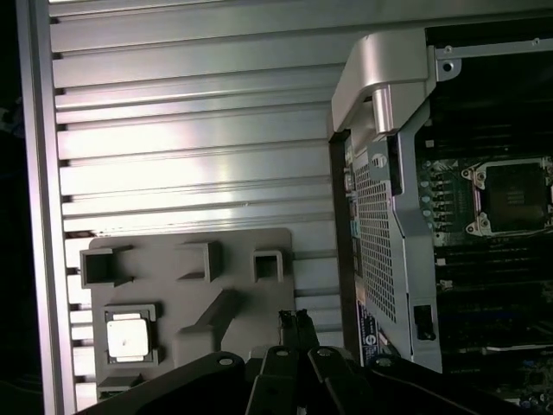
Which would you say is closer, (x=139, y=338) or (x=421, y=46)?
(x=421, y=46)

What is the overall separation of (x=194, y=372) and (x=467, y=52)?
21.6 centimetres

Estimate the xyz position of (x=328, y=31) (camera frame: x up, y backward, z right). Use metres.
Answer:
(0.194, -0.361, 0.057)

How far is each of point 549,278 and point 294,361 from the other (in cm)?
35.3

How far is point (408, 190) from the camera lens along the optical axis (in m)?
0.208

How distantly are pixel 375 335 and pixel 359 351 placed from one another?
0.074 ft

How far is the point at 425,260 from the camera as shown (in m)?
0.193

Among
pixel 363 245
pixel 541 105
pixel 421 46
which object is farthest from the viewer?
pixel 541 105

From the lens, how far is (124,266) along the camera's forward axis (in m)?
0.367

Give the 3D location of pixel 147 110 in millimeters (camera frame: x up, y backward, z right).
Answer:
(113, -371, -139)

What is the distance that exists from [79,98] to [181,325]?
0.895 ft

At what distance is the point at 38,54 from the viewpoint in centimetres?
37.9

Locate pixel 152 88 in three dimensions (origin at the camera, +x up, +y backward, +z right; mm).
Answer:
(137, -371, -133)

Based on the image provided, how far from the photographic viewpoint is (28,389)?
1.230 m

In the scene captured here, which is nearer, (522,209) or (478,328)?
(478,328)

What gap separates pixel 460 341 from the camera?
28.3cm

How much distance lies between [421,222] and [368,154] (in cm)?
5.1

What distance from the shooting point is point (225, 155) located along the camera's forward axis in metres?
0.367

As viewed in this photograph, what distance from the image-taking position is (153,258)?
0.365m

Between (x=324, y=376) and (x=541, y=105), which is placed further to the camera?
(x=541, y=105)

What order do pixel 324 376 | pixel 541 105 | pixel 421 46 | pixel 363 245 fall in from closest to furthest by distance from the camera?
pixel 324 376 → pixel 421 46 → pixel 363 245 → pixel 541 105

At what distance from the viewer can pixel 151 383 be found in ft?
0.301

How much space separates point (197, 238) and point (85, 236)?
0.128 meters
